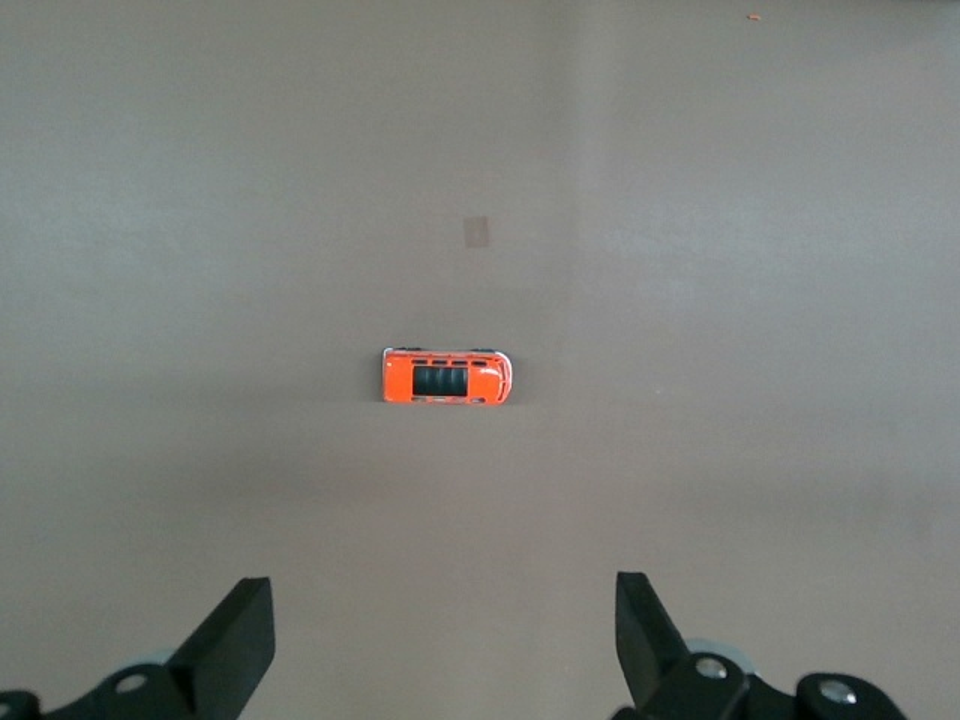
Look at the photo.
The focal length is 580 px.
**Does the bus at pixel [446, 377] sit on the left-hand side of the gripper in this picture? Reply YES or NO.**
YES.

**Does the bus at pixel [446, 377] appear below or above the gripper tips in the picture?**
Above.

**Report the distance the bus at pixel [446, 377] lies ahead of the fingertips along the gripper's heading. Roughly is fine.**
0.38 meters.

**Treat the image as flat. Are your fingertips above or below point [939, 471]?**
Below.

